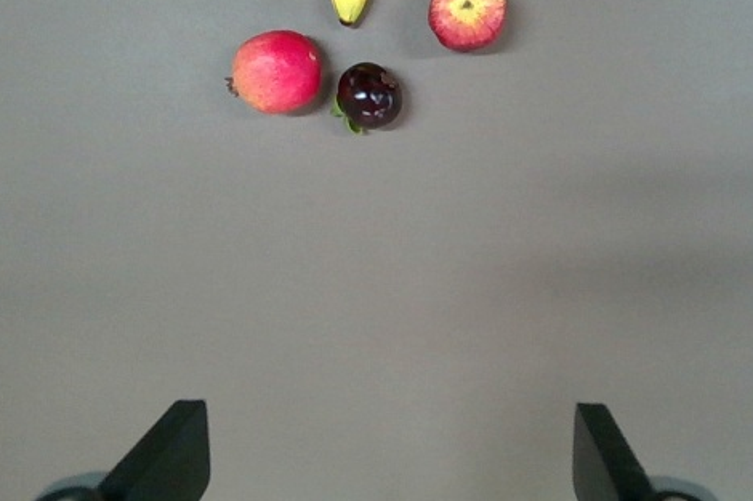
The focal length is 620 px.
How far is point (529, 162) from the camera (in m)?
0.608
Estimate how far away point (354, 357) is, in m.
0.654
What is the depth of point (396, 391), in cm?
65.8
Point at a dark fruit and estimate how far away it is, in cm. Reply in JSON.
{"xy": [369, 98], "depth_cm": 55.5}
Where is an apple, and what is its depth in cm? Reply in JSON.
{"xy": [468, 2], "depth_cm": 52.6}
